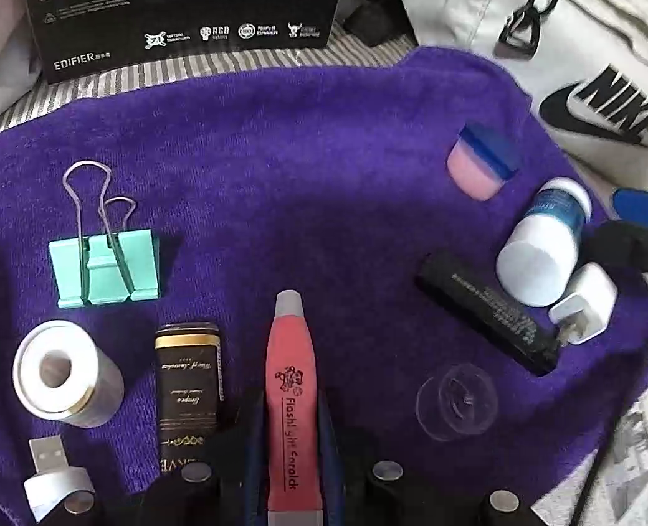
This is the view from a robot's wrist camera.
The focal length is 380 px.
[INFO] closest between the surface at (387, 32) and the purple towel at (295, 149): the purple towel at (295, 149)
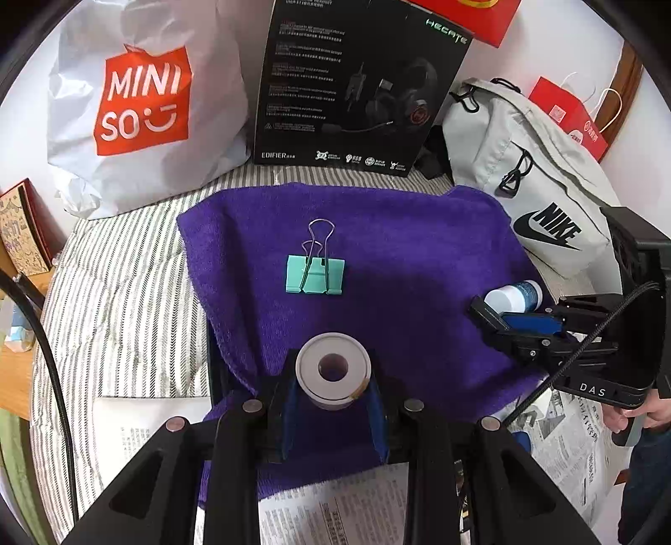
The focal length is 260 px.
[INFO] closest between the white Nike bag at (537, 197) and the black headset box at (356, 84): the black headset box
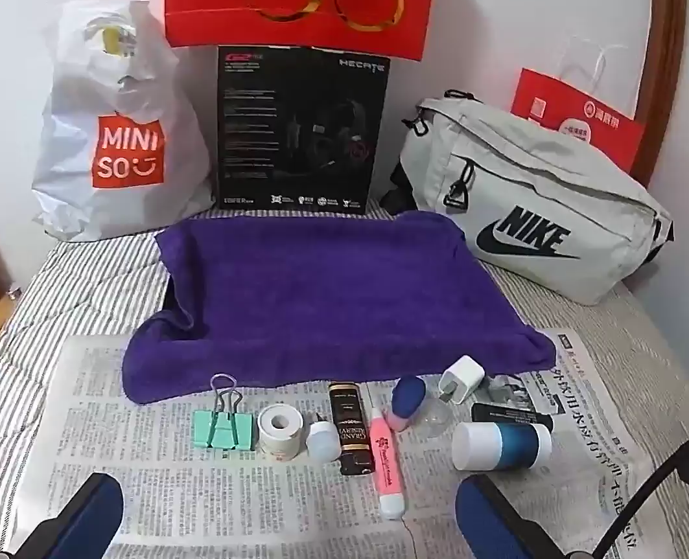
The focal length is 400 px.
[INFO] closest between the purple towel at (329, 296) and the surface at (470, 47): the purple towel at (329, 296)
